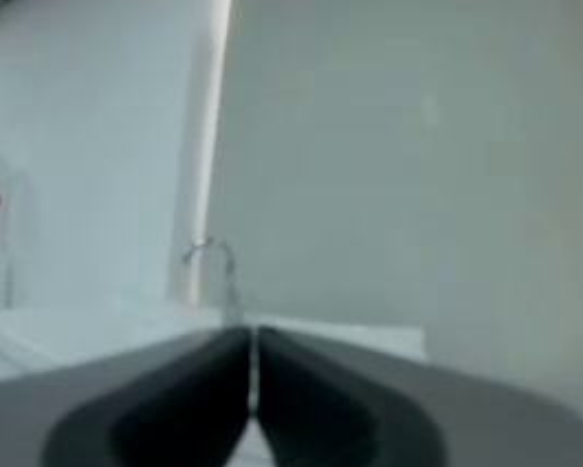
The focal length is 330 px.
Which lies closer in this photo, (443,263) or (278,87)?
(443,263)

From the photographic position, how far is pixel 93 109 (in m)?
1.162

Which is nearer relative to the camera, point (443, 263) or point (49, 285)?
point (443, 263)

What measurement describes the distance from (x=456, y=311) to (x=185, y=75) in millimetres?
1160

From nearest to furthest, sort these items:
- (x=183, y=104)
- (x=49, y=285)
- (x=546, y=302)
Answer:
(x=546, y=302) → (x=183, y=104) → (x=49, y=285)

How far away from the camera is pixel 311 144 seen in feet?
3.514

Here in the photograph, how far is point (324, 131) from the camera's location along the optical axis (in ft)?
3.469

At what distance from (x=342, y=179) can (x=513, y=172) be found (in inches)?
20.52

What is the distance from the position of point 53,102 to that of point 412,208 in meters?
1.618

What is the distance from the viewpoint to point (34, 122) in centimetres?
129.7

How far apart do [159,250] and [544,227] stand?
46.49 inches

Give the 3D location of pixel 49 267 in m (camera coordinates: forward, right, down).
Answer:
(1.210, -1.020, 0.185)

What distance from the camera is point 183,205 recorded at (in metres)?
1.072

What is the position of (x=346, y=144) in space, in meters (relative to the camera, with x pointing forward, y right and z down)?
(1.035, 0.181, -0.282)

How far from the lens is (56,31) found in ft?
4.249

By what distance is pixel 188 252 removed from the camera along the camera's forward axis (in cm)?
85.4

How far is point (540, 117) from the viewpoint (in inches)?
33.75

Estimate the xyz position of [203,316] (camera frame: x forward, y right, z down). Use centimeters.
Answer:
(100.3, -26.5, 26.0)

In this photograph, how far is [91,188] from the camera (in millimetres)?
1147

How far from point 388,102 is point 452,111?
0.202 meters

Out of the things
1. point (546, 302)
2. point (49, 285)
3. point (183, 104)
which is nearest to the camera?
point (546, 302)

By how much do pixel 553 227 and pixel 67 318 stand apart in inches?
53.72

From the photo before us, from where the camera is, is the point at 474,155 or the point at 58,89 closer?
the point at 474,155
